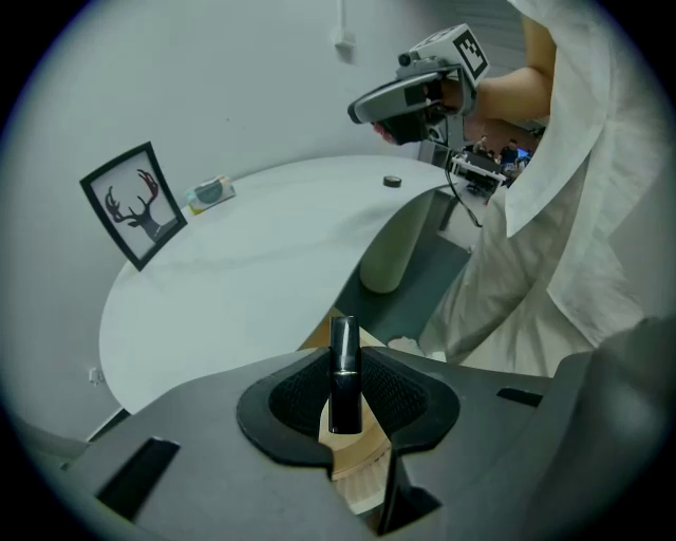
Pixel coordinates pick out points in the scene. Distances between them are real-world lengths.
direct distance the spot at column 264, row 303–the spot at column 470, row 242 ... 85.8 in
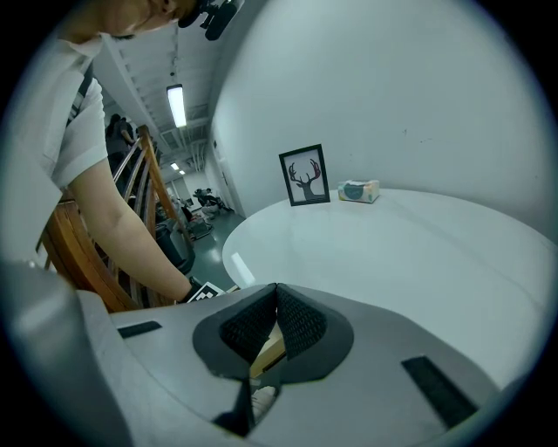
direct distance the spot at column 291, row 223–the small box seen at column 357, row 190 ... 9.1 in
